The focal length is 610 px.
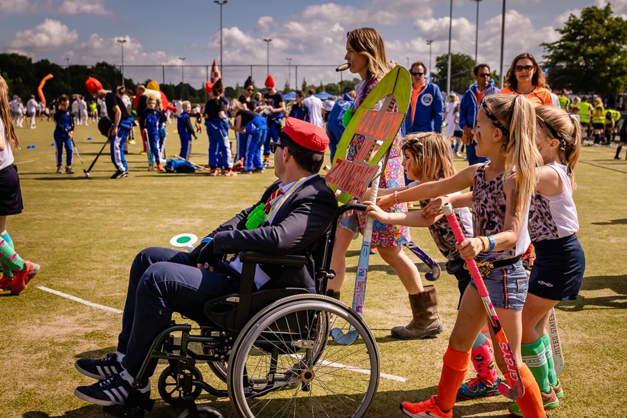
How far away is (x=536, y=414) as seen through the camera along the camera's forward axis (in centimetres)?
285

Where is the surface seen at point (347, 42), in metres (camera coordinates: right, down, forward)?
(0.25, -1.19, 4.39)

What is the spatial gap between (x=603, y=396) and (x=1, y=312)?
14.5ft

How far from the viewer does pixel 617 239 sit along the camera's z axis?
26.6 feet

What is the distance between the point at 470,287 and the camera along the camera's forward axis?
9.86 ft

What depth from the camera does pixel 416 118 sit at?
29.7 ft

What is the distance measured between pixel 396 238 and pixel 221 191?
7.93m

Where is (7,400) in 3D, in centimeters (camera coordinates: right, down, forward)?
(-174, 108, 338)

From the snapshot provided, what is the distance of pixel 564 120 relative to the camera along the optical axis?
3276 millimetres

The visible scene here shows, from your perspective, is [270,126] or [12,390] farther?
[270,126]

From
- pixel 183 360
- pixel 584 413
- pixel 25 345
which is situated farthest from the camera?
pixel 25 345

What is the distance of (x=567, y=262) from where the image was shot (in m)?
3.22

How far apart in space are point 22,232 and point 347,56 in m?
5.51

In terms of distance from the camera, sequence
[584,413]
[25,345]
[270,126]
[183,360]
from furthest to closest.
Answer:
[270,126], [25,345], [584,413], [183,360]

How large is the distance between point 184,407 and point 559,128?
8.28ft

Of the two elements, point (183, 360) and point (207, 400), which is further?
point (207, 400)

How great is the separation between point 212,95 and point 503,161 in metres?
12.0

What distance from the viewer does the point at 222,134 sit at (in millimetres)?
14295

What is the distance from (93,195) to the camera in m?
11.1

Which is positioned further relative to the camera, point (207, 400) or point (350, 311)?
point (207, 400)

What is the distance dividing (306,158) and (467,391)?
1732 mm

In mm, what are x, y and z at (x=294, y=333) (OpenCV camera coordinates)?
(-91, 598, 2903)

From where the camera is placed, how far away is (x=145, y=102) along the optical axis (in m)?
15.1
